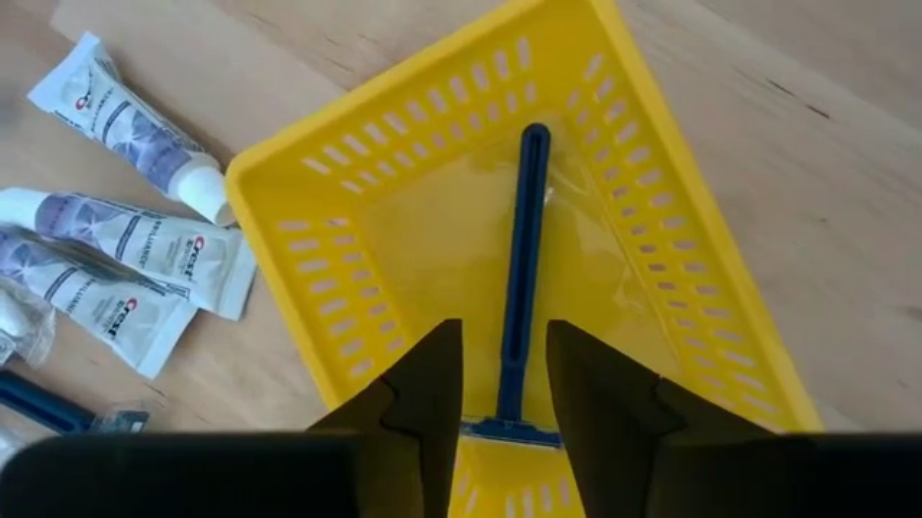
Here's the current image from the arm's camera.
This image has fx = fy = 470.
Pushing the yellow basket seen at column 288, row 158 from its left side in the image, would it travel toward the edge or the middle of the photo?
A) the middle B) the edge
A)
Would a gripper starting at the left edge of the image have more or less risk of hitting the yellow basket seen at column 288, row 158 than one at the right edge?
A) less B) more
B)
